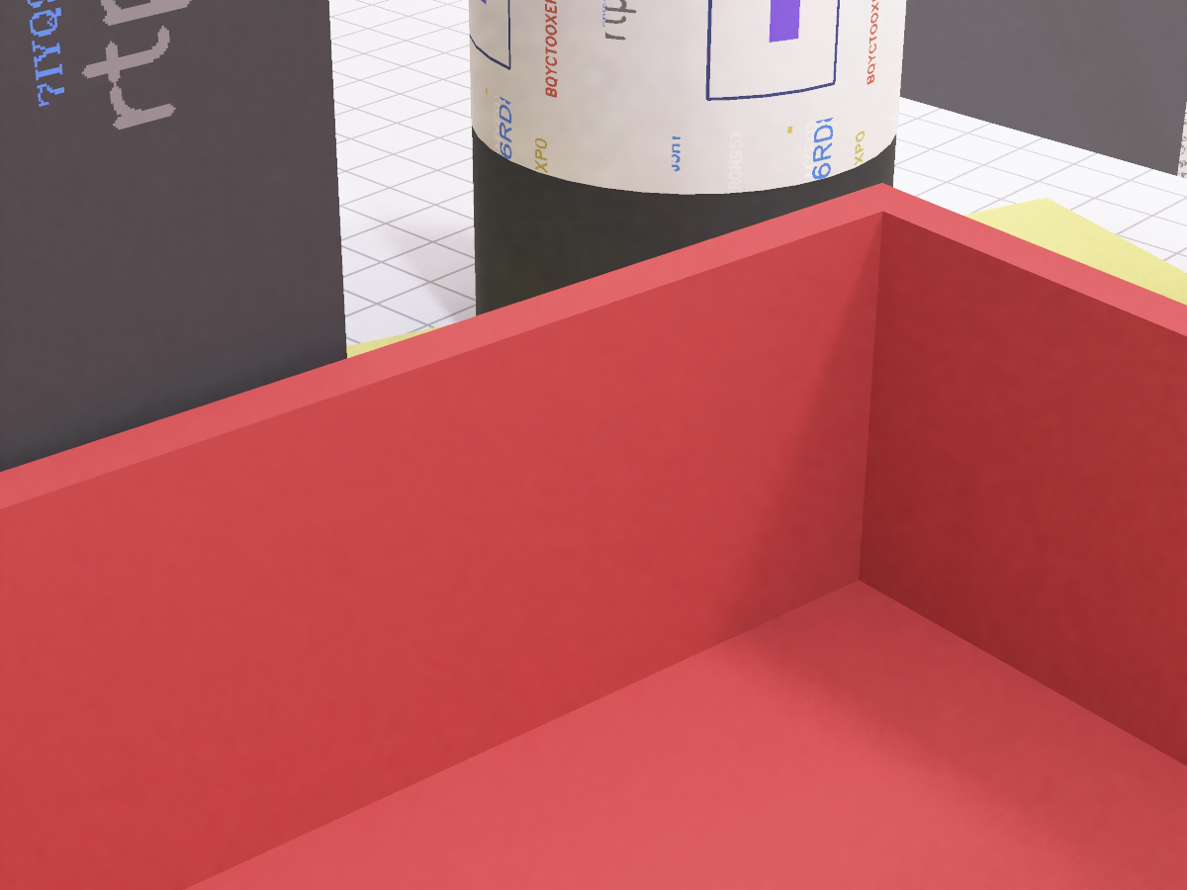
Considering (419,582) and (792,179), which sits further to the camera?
(792,179)

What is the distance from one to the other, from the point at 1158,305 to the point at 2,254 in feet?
0.46

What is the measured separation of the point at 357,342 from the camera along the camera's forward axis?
0.43 metres

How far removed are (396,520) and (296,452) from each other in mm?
19

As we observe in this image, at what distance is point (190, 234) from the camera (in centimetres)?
26.5

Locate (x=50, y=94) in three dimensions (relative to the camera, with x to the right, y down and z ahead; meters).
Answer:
(-0.057, -0.037, 0.247)

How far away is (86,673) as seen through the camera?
0.862 ft

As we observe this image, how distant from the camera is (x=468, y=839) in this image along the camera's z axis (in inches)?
11.55

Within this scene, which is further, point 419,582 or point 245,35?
point 419,582

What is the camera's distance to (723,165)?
0.38 meters

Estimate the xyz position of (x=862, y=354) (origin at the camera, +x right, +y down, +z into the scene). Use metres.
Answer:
(0.038, -0.013, 0.330)

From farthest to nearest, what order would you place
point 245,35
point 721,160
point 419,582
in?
point 721,160
point 419,582
point 245,35

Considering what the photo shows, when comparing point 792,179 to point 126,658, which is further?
point 792,179

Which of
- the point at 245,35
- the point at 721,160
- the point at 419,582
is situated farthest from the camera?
the point at 721,160

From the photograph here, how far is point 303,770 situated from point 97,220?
0.247 ft

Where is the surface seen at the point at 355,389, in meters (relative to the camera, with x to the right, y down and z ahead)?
(-0.028, -0.006, 0.273)

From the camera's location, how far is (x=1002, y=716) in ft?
1.04

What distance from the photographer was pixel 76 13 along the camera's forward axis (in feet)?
0.80

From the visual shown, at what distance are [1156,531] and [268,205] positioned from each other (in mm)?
119

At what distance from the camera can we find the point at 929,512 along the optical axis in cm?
33.2

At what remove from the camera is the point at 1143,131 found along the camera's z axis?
310.2 cm

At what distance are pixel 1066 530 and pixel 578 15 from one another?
0.12 m

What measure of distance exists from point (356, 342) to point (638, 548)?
13.3cm
